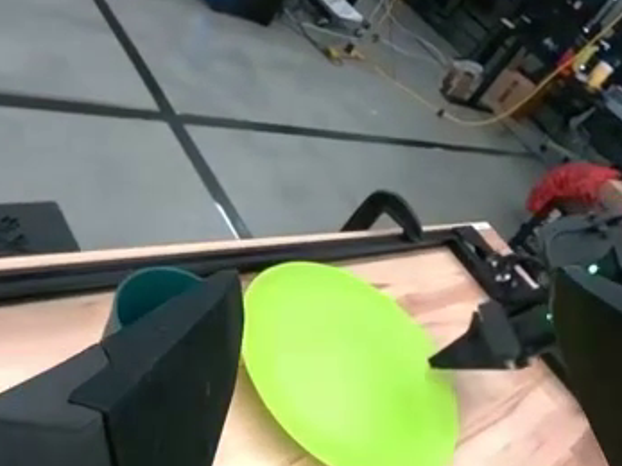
How far apart sideways are the gripper tips and the cup located at (153, 285), and in what direction? Use millimeters. Answer in JSON. Count left as positive. -> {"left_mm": 138}
With 460 millimeters more along my pointing direction, would I still be short of the cup located at (153, 285)? Answer in JSON. -> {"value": false}
